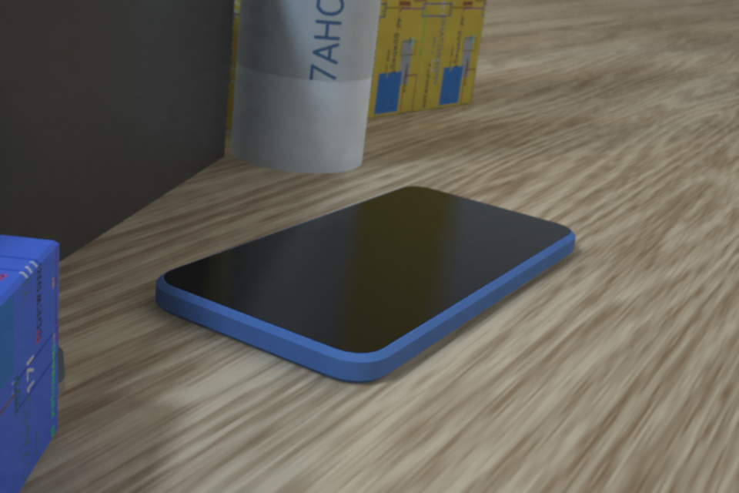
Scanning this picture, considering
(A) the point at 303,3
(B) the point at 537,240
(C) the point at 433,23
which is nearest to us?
(B) the point at 537,240

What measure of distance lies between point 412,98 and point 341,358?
0.35 metres

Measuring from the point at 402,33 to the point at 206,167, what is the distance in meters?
0.18

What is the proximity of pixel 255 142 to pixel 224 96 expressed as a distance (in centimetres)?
2.3

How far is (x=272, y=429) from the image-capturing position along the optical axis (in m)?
0.21

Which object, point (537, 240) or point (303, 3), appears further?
point (303, 3)

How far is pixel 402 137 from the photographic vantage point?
1.636 feet

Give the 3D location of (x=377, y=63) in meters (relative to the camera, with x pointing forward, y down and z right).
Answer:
(0.523, -0.099, 0.004)

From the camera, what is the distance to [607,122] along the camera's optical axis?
0.61 metres

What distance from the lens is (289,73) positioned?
398 millimetres

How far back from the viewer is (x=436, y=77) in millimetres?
572

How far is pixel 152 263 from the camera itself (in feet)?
0.97

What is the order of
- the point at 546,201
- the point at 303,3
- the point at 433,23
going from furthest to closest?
the point at 433,23 → the point at 546,201 → the point at 303,3

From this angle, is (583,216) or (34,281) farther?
(583,216)

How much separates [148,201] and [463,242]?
0.376ft

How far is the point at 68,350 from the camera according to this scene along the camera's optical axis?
0.773ft

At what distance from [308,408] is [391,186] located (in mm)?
197

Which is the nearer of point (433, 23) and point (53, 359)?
point (53, 359)

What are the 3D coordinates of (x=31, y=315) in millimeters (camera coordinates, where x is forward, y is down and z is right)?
(175, 12, -61)

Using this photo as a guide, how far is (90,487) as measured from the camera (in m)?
0.18

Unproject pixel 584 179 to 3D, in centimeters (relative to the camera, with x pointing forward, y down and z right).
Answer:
(46.0, -3.2, 10.3)

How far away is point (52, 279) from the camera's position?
0.18 meters
